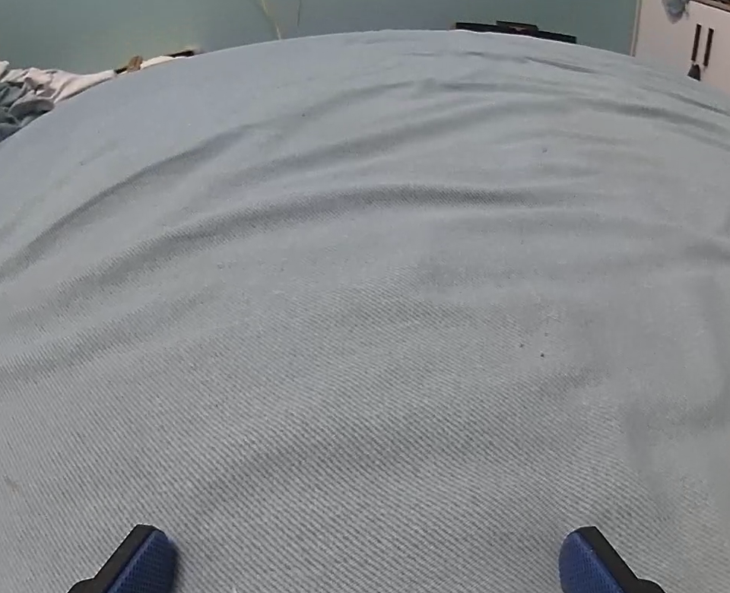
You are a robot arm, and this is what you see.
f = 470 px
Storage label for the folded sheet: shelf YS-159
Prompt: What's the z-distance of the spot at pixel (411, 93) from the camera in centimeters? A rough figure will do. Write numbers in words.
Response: Thirty-six centimetres.

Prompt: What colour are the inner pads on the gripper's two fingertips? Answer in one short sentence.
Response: The fingertip pads are blue.

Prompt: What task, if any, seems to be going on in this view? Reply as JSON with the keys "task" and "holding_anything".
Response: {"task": "unclear; the open gripper is over a wide stretch of cloth", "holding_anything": false}

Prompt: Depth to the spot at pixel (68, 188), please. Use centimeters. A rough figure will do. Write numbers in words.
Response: Twenty-eight centimetres.

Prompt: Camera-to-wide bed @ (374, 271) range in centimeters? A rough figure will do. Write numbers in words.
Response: Seventeen centimetres.

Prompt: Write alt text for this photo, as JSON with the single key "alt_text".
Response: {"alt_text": "Wrist-camera view across a wide, lightly wrinkled fabric surface, with two gripper tips at the bottom edge and a wall behind."}

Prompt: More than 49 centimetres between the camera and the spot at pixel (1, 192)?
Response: No.

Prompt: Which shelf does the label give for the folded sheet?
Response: Shelf YS-159

